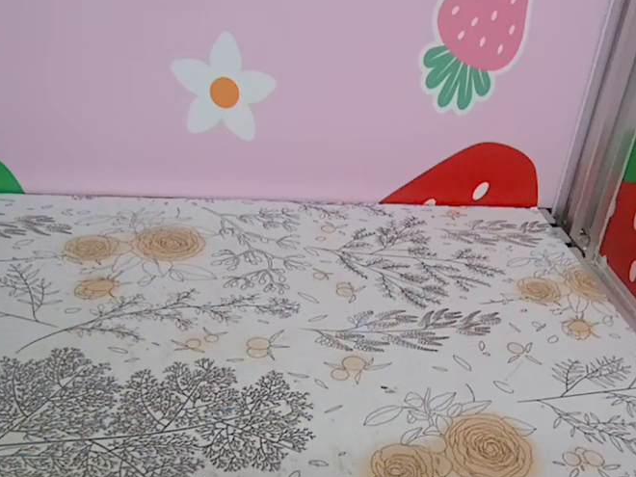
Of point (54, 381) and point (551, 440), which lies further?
point (54, 381)

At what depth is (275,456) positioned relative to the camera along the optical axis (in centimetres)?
25.9

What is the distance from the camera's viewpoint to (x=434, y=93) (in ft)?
1.56

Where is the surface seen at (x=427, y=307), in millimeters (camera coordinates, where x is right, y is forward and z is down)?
(63, 358, 38)

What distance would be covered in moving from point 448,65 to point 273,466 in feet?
1.01

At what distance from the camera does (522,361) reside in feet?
1.05

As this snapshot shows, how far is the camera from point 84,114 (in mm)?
460

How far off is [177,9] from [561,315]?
0.29 m

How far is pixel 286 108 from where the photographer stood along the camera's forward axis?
18.49 inches

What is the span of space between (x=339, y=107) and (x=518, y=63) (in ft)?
0.43

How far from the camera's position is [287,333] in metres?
0.33

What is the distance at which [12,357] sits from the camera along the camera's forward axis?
305mm

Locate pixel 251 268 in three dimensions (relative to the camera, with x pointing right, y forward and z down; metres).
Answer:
(-0.035, 0.381, 0.019)

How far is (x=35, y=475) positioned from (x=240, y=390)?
8.6 cm

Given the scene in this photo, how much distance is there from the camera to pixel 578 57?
473 millimetres

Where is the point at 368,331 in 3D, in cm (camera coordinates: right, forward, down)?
(2.8, 33.4, 4.7)

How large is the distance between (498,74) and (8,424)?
369 mm

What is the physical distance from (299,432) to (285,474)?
0.075ft

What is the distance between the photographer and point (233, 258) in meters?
0.39
